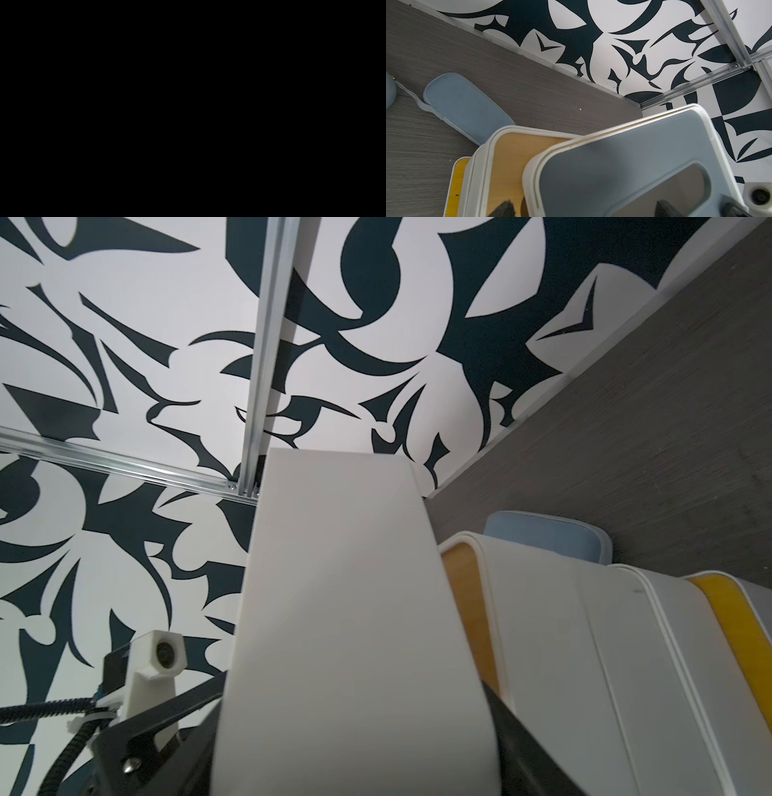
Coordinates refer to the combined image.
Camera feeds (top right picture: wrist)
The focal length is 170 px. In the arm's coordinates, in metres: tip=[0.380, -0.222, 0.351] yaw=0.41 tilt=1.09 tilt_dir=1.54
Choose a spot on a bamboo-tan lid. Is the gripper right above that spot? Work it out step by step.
Bamboo-tan lid: pixel (506, 170)
Spot straight below the gripper: (473, 207)
Gap right in the picture ≈ -0.028 m (measured parallel to the ground, though from here the point appears right of the landing spot)
Gap up in the picture ≈ 0.025 m
Picture right, in the arm's axes = (cos(yaw), sin(yaw)) = (cos(0.41), sin(0.41)) = (0.917, 0.399)
Picture up, in the arm's axes = (-sin(yaw), cos(yaw)) = (-0.399, 0.917)
Move = gap right · picture right + gap up · picture up = -0.028 · (0.917, 0.399) + 0.025 · (-0.399, 0.917) = (-0.036, 0.012) m
Target = tip + move = (0.380, -0.222) + (-0.036, 0.012) = (0.344, -0.210) m
Distance to move = √((-0.036)² + 0.012²) = 0.038 m
Lined up (within 0.02 m)? 0.038 ≥ 0.02, so no
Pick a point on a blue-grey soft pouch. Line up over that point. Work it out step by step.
Blue-grey soft pouch: pixel (464, 108)
Spot straight below the gripper: (473, 207)
Gap right in the picture ≈ -0.064 m
Gap up in the picture ≈ 0.164 m
Picture right, in the arm's axes = (cos(yaw), sin(yaw)) = (cos(0.41), sin(0.41)) = (0.917, 0.399)
Picture up, in the arm's axes = (-sin(yaw), cos(yaw)) = (-0.399, 0.917)
Move = gap right · picture right + gap up · picture up = -0.064 · (0.917, 0.399) + 0.164 · (-0.399, 0.917) = (-0.124, 0.125) m
Target = tip + move = (0.380, -0.222) + (-0.124, 0.125) = (0.256, -0.097) m
Distance to move = √((-0.124)² + 0.125²) = 0.176 m
Lined up before moving (within 0.02 m)? 0.176 ≥ 0.02, so no
